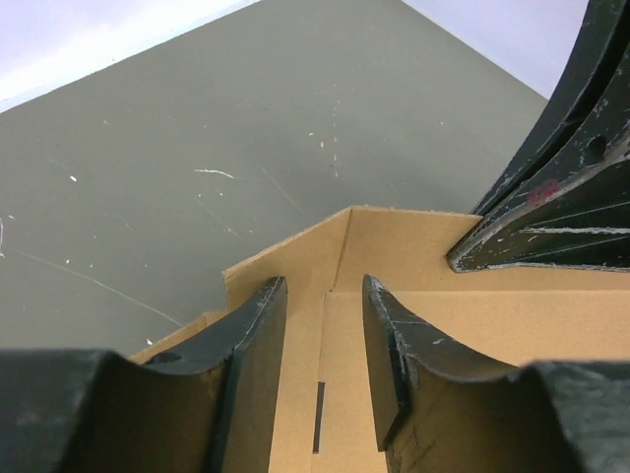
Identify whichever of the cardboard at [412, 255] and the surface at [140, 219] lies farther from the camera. the surface at [140, 219]
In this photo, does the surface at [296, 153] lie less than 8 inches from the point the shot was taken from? nope
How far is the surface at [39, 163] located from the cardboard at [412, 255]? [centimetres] 38.8 centimetres
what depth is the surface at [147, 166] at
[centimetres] 39.4 centimetres
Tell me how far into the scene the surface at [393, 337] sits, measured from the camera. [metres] 0.088 metres
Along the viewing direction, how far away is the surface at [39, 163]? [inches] 14.8 inches
